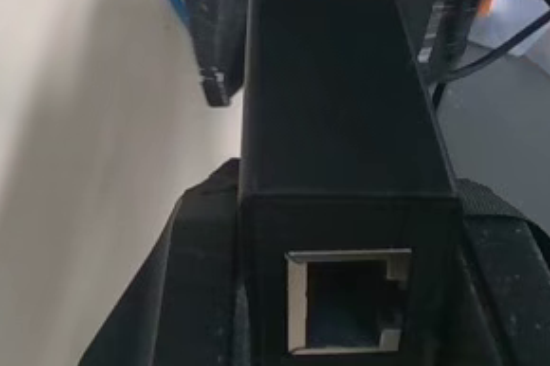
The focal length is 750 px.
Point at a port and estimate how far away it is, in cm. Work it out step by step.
Position in the image: (348, 294)
Opposite edges: (289, 302), (404, 302)
Size in the image = 404 − 289 = 115 px
Physical size ≈ 1.1 cm
Depth = focal length × physical size ÷ size in the image = 750 × 1.1 ÷ 115 = 7.2 cm
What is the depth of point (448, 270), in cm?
7.0
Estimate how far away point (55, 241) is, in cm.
19.6
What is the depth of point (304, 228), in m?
0.069
